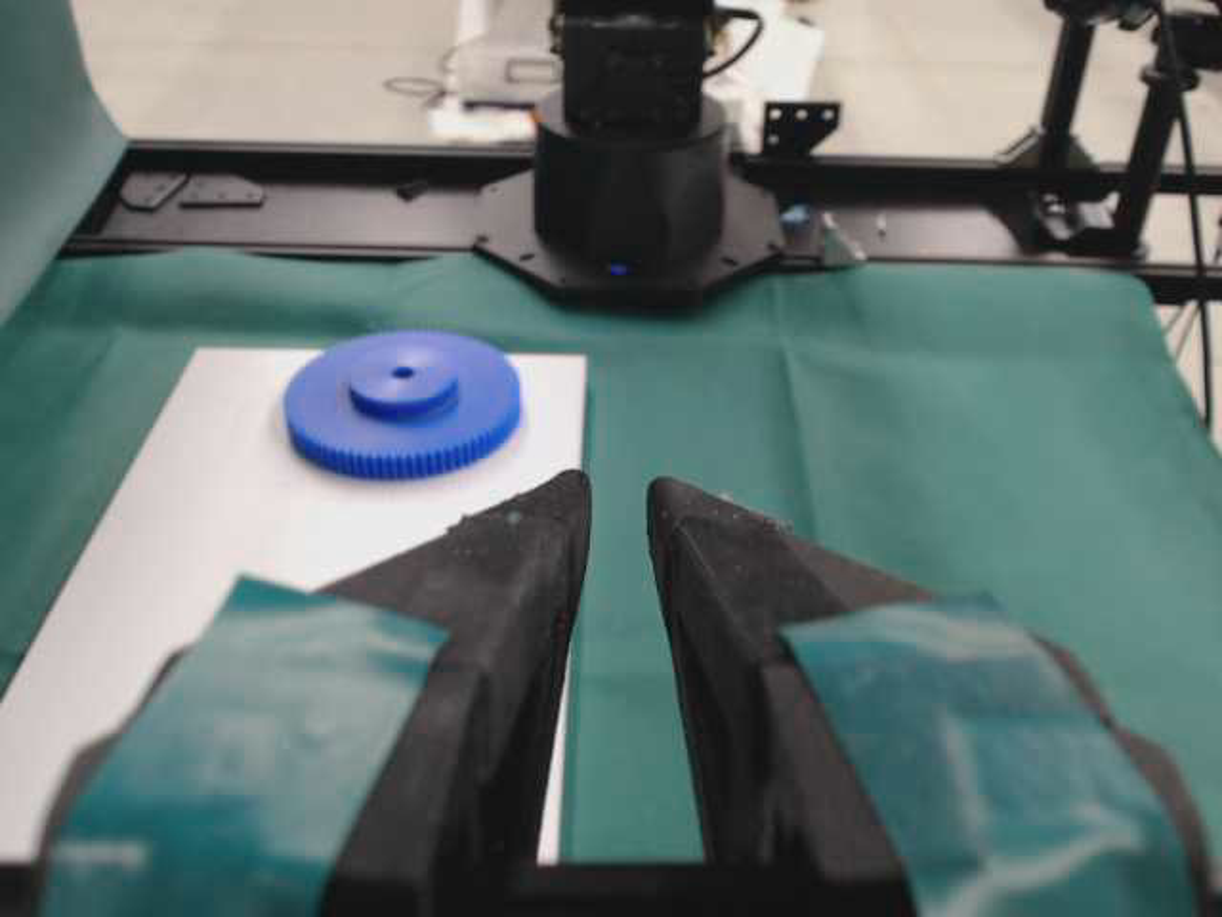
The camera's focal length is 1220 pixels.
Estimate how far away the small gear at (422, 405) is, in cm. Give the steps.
True span ≈ 12.2 cm
Edge pixels: (285, 405), (520, 405)
Span in the image = 520 − 285 = 235 px
Distance from the camera = focal length × true span / span in the image = 1220 × 12.2 / 235 = 63.3 cm
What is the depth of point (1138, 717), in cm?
47.9
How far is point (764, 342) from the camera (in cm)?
72.6
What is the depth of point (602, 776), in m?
0.447
